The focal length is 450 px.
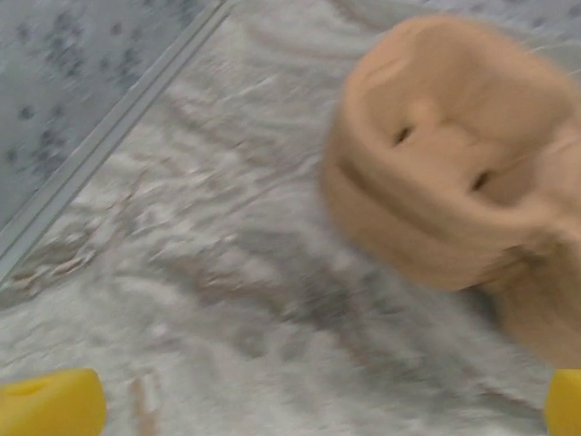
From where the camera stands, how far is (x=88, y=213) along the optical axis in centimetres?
29.5

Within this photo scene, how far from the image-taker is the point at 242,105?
35.8 cm

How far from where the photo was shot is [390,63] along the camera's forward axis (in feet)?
0.640

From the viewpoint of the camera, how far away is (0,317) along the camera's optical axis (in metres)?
0.253

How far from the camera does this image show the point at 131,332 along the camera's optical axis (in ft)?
0.816

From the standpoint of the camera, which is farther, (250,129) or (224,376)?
(250,129)

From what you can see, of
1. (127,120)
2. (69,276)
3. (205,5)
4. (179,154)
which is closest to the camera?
(69,276)

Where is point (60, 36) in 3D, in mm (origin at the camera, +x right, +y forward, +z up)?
(-171, 342, 135)

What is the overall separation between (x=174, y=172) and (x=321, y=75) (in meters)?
0.155

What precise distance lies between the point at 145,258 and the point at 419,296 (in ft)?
0.550

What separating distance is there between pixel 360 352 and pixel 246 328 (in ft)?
0.213

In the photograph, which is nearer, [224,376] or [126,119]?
[224,376]

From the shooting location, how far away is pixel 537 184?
0.176m

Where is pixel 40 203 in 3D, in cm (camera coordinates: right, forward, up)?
(-18.6, 34.0, 1.1)

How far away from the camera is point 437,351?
24.1 centimetres

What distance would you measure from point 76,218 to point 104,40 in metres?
0.178

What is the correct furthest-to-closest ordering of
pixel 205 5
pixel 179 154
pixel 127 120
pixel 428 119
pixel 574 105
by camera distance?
pixel 205 5
pixel 127 120
pixel 179 154
pixel 428 119
pixel 574 105

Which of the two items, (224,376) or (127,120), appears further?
(127,120)

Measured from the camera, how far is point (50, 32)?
332 mm

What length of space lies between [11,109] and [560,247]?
347mm

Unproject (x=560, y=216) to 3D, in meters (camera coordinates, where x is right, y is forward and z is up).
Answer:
(0.106, 0.167, 0.001)

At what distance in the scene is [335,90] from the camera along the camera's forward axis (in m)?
0.371

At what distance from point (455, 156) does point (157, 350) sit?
187mm
